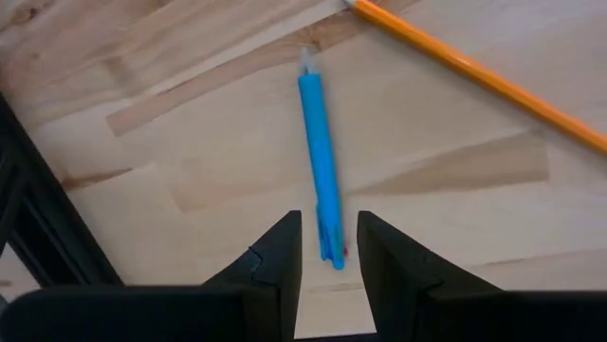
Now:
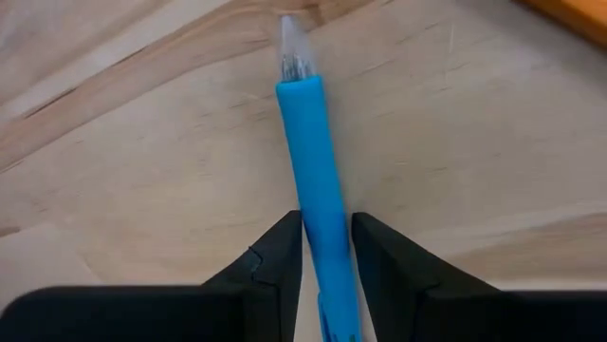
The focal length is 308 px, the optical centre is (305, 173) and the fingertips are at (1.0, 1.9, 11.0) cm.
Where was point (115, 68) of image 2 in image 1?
[216, 69]
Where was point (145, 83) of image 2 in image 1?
[230, 76]
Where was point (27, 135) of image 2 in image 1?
[157, 105]
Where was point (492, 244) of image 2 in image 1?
[415, 167]
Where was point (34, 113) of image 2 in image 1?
[165, 93]
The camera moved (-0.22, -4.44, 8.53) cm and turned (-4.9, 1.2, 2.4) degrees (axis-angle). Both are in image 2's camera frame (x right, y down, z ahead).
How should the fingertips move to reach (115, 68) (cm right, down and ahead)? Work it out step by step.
Match in image 1: (216, 69)
Lens distortion: small
Corrected for the turn = (216, 69) rotated by (4.9, -1.2, -2.4) degrees = (201, 42)
Shift in x = 201 − 115 = 86 px
Pixels from centre = 201 − 305 = -104 px
Depth = (focal length × move right − pixels from centre × move ahead) ÷ shift = (308 × (-0.22) − (-104) × 8.53) ÷ 86 = (-67.76 − (-887.12)) ÷ 86 = 819.36 ÷ 86 = 9.5 cm
Right of the camera = (x − centre x) × depth ÷ focal length = (115 − 305) × 9.5 ÷ 308 = -5.9 cm
Down from the camera = (y − centre y) × depth ÷ focal length = (68 − 173) × 9.5 ÷ 308 = -3.2 cm
From the fingertips = (right, down, depth) − fingertips = (-5.9, -3.2, 9.5) − (1.0, 1.9, 11.0) = (-6.9, -5.1, -1.5) cm
Between the fingers? no
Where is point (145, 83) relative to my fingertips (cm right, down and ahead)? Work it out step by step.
Match in image 1: (230, 76)
Lens distortion: small
Corrected for the turn = (230, 76) rotated by (4.9, -1.2, -2.4) degrees = (216, 49)
Shift in x = 216 − 145 = 71 px
Pixels from centre = 216 − 305 = -89 px
Depth = (focal length × move right − pixels from centre × move ahead) ÷ shift = (308 × (-0.22) − (-89) × 8.53) ÷ 71 = (-67.76 − (-759.17)) ÷ 71 = 691.41 ÷ 71 = 9.7 cm
Right of the camera = (x − centre x) × depth ÷ focal length = (145 − 305) × 9.7 ÷ 308 = -5.0 cm
Down from the camera = (y − centre y) × depth ÷ focal length = (83 − 173) × 9.7 ÷ 308 = -2.8 cm
From the fingertips = (right, down, depth) − fingertips = (-5.0, -2.8, 9.7) − (1.0, 1.9, 11.0) = (-6.0, -4.7, -1.3) cm
Between the fingers? no
